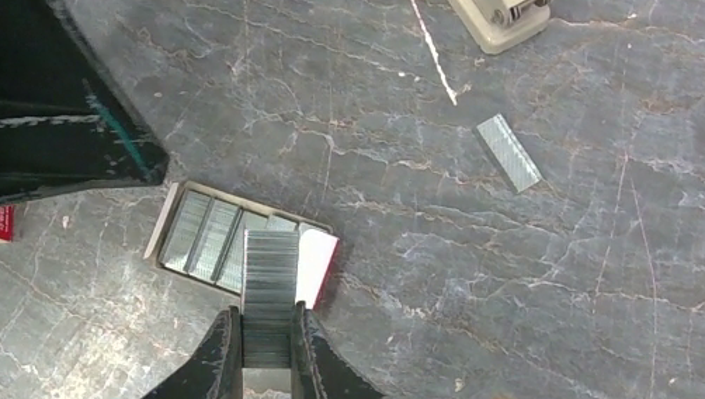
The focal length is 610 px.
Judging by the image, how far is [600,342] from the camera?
10.05 inches

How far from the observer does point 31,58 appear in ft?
0.51

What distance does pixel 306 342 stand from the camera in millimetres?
114

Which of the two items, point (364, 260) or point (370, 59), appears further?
point (370, 59)

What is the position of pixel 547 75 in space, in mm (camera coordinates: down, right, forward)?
(-54, 84, 286)

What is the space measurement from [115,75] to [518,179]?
7.63 inches

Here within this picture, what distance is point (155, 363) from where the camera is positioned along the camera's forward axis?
25.3cm

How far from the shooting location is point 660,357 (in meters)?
0.25

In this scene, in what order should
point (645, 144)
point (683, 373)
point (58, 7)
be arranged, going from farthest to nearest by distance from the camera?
point (645, 144) → point (683, 373) → point (58, 7)

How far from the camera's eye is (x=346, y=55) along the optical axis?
0.953 ft

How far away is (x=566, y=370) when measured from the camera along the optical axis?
252 mm

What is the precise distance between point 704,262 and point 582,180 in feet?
0.19

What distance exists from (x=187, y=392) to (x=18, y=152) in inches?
4.39

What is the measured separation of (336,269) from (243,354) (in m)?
0.13

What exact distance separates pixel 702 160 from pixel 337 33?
166 mm

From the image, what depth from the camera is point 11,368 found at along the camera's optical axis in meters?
0.25

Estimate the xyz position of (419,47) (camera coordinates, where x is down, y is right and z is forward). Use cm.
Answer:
(-6.9, 2.9, 29.1)

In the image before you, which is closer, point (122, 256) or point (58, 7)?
point (58, 7)

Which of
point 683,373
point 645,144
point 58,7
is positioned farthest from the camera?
point 645,144

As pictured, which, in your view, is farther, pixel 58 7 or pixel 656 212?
pixel 656 212

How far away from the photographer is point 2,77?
151 millimetres

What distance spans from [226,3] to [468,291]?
6.98 inches

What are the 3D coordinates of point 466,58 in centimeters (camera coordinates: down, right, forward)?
(-6.3, 5.0, 28.9)
